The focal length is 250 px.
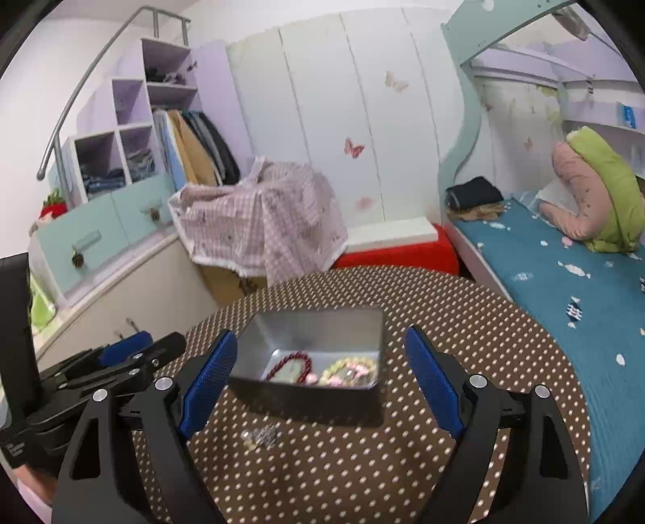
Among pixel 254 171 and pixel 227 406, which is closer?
pixel 227 406

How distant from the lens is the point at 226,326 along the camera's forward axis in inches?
15.33

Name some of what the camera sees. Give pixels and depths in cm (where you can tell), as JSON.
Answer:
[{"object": "silver metal tin", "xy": [363, 323], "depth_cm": 24.5}, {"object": "pink checked cloth", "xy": [262, 214], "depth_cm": 88.5}, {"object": "dark red bead bracelet", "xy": [291, 360]}, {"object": "round brown polka-dot table", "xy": [483, 330], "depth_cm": 24.3}]

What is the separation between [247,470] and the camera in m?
0.167

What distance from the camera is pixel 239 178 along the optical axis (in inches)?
57.31

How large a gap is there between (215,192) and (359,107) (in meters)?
0.968

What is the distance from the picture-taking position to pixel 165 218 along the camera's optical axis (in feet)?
3.305

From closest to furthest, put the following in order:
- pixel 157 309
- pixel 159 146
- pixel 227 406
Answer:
pixel 227 406 < pixel 157 309 < pixel 159 146

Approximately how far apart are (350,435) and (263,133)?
1.648 metres

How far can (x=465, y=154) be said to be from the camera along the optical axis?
4.045ft

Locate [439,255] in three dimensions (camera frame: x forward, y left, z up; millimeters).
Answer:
(1242, -659, 70)

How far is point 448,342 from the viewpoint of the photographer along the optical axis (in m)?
0.252

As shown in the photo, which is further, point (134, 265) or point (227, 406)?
point (134, 265)

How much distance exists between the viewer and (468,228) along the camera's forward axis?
111.4 centimetres

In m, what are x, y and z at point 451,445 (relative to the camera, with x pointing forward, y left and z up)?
(0.147, -0.111, -0.147)

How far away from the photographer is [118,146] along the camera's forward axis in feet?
2.384

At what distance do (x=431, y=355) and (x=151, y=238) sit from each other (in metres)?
1.173

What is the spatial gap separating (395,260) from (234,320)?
1.059 m
